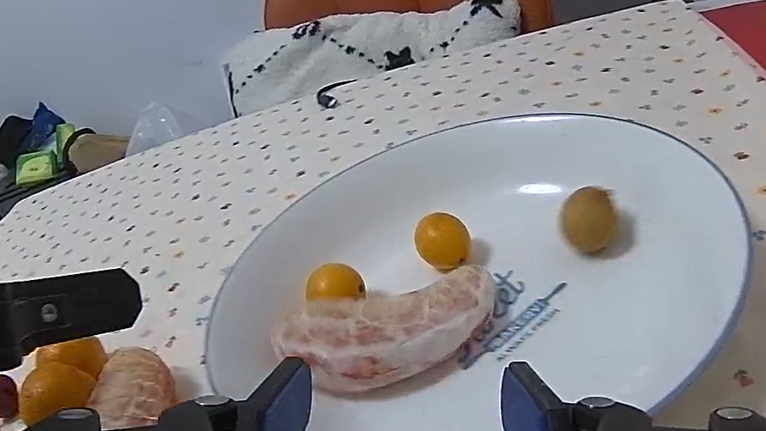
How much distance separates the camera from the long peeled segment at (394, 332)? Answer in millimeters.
That's 227 millimeters.
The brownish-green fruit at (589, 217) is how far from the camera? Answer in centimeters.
I'd estimate 24.2 centimeters.
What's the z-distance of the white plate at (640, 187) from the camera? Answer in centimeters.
It's about 25.4 centimeters away.
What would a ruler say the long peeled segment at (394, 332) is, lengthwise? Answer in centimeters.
7.9 centimeters or so.
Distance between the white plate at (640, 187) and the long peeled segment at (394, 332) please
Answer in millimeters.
It's about 119 millimeters.
